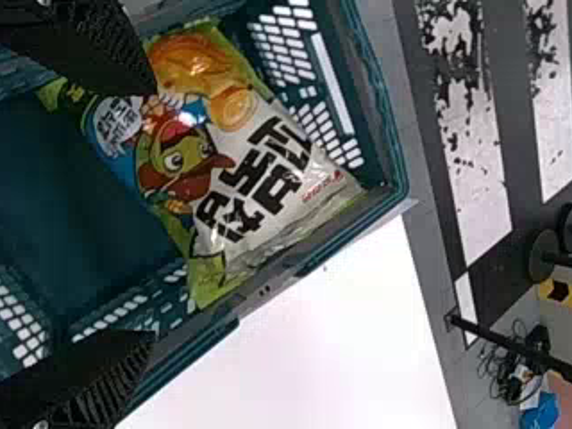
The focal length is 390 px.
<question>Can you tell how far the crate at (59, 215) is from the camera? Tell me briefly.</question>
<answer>Depth: 13.4in.</answer>
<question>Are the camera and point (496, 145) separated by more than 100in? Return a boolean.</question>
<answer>False</answer>
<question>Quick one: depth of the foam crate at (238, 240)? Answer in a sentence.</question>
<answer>I can't see the foam crate here.</answer>
